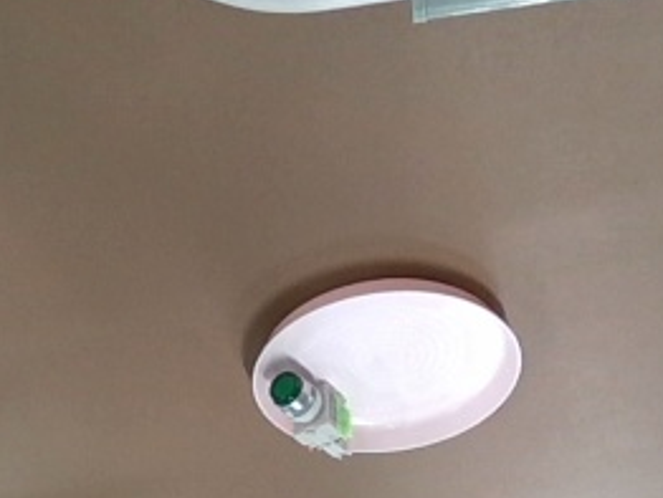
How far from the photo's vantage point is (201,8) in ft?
1.541

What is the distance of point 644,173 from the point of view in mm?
563

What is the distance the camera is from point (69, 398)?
68.0 cm

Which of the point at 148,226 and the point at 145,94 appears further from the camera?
the point at 148,226

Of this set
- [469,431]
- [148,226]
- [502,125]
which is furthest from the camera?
[469,431]

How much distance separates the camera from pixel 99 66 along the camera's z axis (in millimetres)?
488

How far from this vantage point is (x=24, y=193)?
0.543 metres

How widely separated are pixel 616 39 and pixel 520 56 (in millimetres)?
49

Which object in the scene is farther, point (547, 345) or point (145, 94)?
point (547, 345)

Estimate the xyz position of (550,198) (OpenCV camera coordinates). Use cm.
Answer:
(12.8, -2.9, 57.2)

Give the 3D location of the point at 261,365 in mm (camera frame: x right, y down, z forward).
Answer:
(-45, 77, 646)

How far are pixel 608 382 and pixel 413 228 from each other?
23.2cm

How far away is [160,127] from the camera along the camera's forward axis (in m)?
0.517

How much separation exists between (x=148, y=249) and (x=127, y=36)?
0.474 ft

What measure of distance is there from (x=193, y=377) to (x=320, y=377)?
86 mm

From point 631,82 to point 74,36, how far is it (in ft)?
0.920

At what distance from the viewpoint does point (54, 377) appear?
66.2cm

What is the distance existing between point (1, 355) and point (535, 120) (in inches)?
14.53

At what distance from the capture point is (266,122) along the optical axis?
1.707 feet

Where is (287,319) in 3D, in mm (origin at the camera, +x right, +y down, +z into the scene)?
(-28, 46, 624)

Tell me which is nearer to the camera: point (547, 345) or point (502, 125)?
point (502, 125)

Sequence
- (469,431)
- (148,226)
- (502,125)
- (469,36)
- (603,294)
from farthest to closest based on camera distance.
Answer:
1. (469,431)
2. (603,294)
3. (148,226)
4. (502,125)
5. (469,36)

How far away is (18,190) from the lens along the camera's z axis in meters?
0.543
